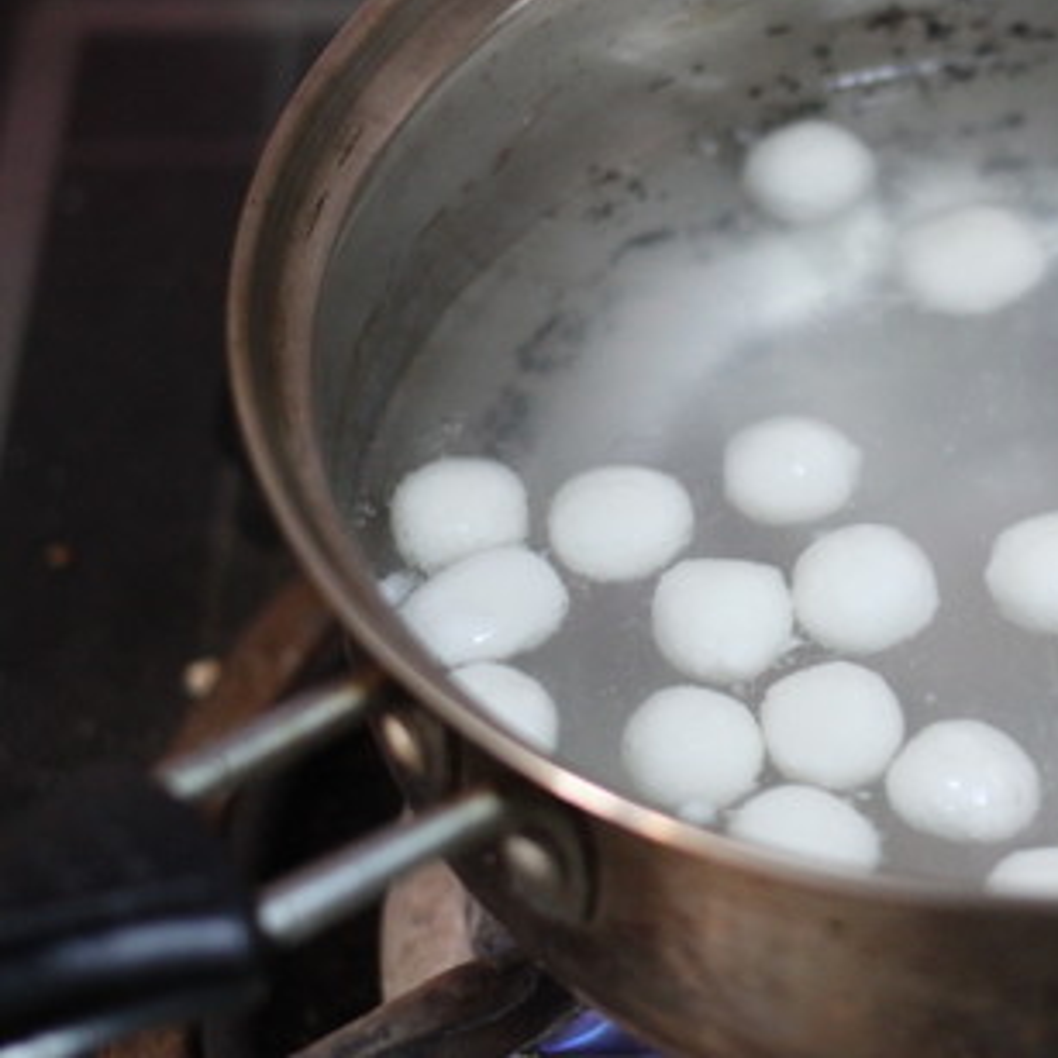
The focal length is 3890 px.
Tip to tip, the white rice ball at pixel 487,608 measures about 0.02m.
